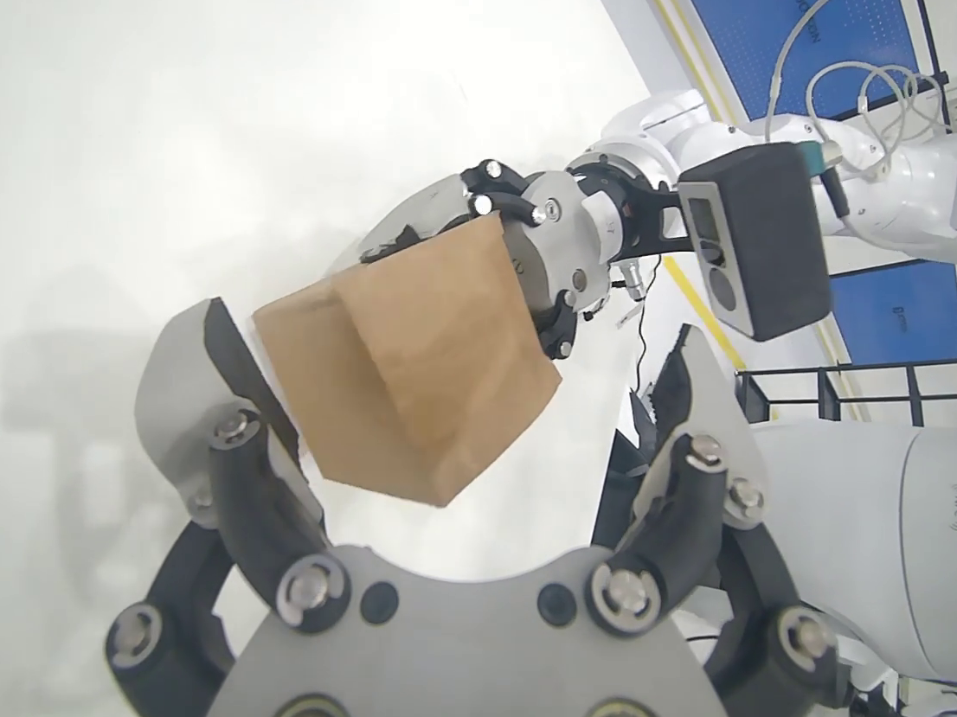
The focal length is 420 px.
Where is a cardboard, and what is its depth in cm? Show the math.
Location: (410, 366)
Edges: (373, 263), (461, 490)
Size in pixels = sqrt((461 - 373)^2 + (490 - 263)^2) = 243 px
Physical size ≈ 7.9 cm
Distance from the camera = focal length * physical size / size in pixels = 420 * 7.9 / 243 = 13.7 cm
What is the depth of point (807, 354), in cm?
321.4
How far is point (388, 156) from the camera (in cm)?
26.0
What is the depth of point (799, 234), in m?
0.137
